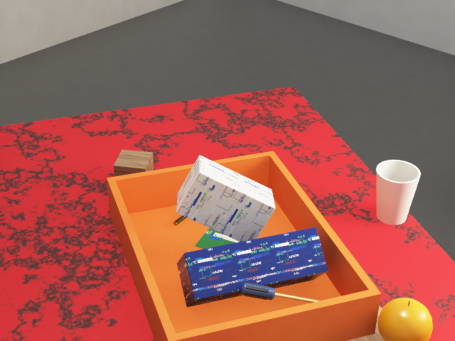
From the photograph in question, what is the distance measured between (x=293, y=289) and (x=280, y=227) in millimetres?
157

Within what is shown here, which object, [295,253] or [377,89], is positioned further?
[377,89]

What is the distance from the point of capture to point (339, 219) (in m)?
1.323

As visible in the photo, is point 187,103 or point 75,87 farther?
point 75,87

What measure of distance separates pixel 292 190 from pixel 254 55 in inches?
114.51

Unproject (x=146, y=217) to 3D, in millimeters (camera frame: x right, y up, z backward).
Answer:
(-138, -80, -1315)

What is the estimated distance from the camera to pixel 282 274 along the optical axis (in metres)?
1.102

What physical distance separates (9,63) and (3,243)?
2897 millimetres

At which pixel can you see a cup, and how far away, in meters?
(395,192), 1.268 meters

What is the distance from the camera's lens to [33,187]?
1.391 m

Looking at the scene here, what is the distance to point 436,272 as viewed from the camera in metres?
1.207

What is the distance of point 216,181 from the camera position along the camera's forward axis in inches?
44.14

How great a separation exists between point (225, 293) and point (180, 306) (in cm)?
8.5

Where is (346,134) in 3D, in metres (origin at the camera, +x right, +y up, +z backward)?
(0.526, 0.159, -3.389)

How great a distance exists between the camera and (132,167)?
1348 mm

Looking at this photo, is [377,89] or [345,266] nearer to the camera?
[345,266]

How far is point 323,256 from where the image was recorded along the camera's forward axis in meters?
1.125

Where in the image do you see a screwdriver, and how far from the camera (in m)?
(267, 293), 1.066 m

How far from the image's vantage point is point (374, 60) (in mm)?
4080
